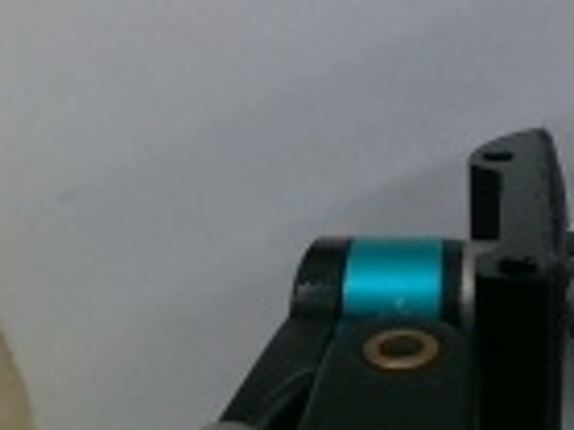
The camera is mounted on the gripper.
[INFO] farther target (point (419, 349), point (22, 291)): point (22, 291)
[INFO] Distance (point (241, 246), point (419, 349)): 7 centimeters
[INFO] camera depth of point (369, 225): 13 centimeters
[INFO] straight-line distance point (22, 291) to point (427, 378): 9 centimeters
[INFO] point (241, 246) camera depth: 14 centimeters
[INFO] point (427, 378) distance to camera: 6 centimeters
